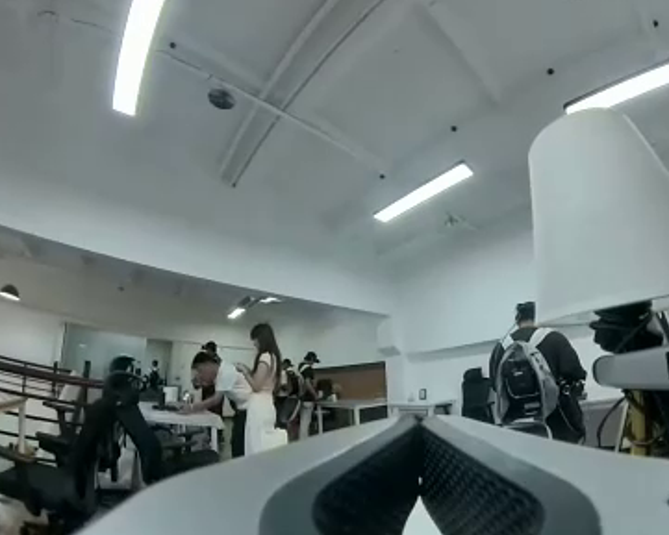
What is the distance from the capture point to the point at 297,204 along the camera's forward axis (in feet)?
12.877

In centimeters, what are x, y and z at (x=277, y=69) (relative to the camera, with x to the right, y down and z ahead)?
(-55.0, -160.4, 212.6)

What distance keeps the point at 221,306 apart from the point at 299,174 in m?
4.188

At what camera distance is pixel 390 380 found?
4.219 metres

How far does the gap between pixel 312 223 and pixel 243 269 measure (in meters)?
1.200

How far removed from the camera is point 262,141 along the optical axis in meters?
2.866

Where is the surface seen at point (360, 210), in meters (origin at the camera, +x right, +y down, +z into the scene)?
(0.339, -0.799, 3.873)

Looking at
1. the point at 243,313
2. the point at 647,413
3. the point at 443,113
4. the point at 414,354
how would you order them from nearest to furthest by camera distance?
the point at 647,413
the point at 443,113
the point at 414,354
the point at 243,313

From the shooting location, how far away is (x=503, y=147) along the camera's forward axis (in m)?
2.483

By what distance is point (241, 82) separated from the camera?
2.372 m

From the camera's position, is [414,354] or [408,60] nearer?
[408,60]

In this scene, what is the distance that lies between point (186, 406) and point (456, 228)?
416.7 cm

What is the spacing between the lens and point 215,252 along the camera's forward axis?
3214mm

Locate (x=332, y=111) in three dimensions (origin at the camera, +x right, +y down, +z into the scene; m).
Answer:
(-0.078, -1.481, 2.564)

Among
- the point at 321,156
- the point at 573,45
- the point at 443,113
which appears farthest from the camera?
the point at 321,156

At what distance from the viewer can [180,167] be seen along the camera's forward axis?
319.1cm

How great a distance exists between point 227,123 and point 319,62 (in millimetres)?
1229

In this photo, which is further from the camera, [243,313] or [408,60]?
[243,313]

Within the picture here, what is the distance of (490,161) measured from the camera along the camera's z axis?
269.6cm

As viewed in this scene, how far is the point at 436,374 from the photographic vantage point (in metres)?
3.631

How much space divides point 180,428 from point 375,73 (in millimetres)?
5446

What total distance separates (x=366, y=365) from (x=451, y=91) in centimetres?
439.4

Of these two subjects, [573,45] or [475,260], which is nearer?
[573,45]
